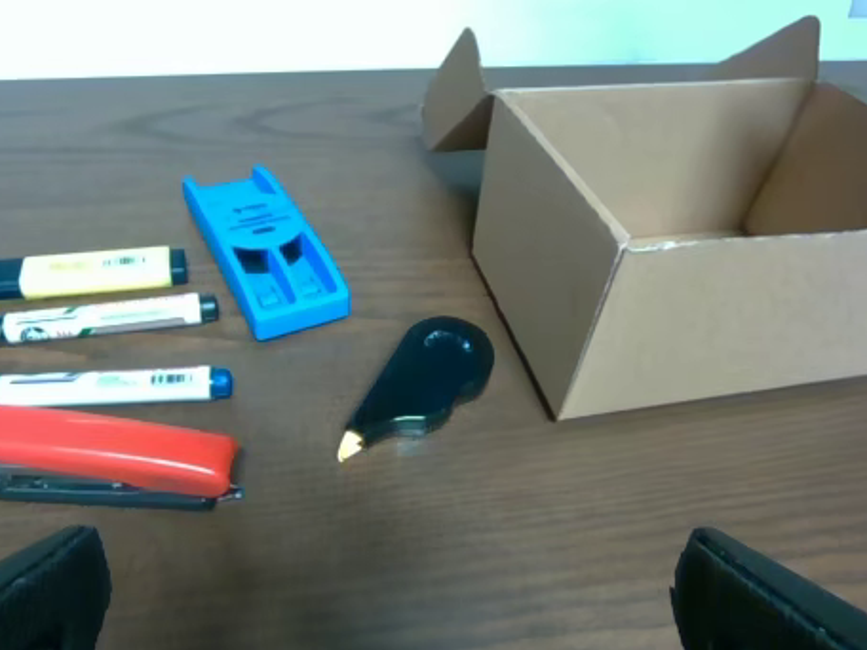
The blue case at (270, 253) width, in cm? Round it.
5 centimeters wide.
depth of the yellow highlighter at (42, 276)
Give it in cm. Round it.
Close to 32 centimeters.
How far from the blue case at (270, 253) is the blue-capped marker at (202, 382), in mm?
Straight line: 88 millimeters.
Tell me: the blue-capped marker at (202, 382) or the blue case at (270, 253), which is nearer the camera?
The blue-capped marker, it seems.
